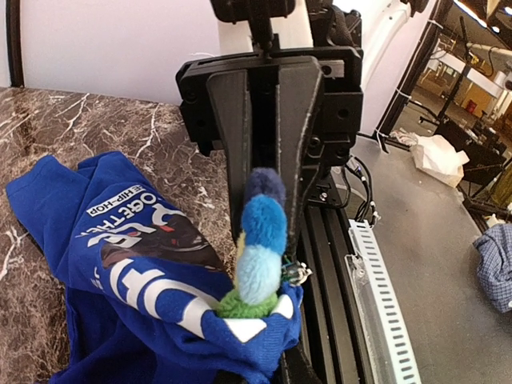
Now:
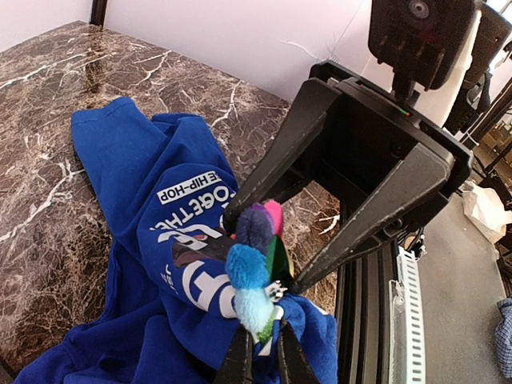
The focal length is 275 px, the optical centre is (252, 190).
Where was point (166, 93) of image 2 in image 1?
[89, 137]
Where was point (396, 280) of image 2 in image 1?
[351, 254]
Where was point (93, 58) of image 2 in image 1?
[18, 121]
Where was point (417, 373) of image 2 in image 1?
[398, 338]
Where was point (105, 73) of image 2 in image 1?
[31, 133]
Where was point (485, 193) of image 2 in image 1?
[432, 141]
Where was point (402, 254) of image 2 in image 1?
[353, 226]
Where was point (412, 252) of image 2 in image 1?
[365, 221]
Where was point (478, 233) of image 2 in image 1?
[436, 181]
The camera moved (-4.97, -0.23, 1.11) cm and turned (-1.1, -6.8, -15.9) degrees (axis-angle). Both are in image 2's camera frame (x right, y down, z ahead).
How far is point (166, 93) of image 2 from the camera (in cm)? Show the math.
Match in image 1: (89, 137)
Lens distortion: too large to triangulate
Estimated depth ≈ 42.0 cm
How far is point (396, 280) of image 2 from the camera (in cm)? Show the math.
Match in image 1: (351, 254)
Lens distortion: too large to triangulate
Estimated depth ≈ 33.9 cm
